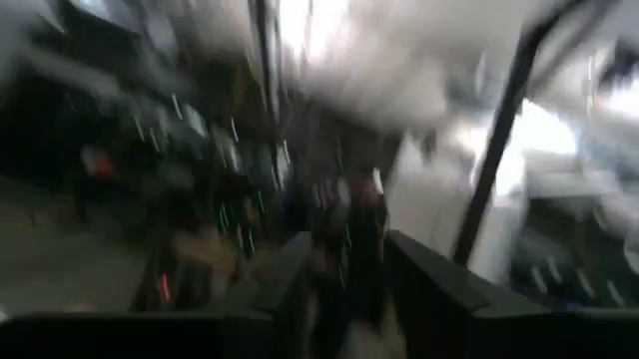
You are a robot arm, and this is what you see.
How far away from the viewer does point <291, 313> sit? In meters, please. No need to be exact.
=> 0.07 m
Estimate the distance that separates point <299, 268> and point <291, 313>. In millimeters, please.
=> 11 mm
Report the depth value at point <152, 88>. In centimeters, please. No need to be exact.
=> 377 cm
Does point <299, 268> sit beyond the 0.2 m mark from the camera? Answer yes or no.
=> no
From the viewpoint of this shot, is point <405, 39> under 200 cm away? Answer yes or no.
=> no
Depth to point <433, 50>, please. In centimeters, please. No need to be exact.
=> 248 cm
